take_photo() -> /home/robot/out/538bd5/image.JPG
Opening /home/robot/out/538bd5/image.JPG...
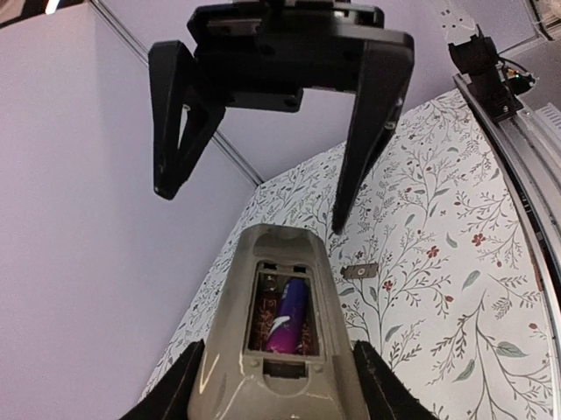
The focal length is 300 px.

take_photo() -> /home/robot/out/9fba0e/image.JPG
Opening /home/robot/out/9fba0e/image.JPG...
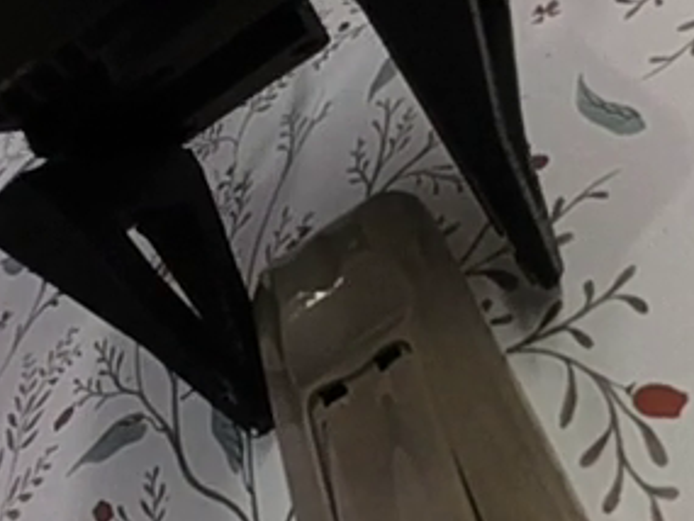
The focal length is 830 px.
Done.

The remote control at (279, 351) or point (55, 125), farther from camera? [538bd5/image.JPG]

point (55, 125)

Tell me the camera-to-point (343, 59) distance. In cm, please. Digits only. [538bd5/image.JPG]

12.0

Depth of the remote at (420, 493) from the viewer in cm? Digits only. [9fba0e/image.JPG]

12.7

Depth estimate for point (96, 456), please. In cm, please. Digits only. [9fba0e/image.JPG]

22.8

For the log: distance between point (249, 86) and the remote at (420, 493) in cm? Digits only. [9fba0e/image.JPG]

11.1

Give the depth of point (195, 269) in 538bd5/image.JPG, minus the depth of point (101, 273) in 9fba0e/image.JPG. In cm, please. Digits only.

60.2

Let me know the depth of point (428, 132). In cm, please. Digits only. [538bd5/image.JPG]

55.5

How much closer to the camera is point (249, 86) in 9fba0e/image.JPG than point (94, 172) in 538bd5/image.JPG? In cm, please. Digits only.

43.9

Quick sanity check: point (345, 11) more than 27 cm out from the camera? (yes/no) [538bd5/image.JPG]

no

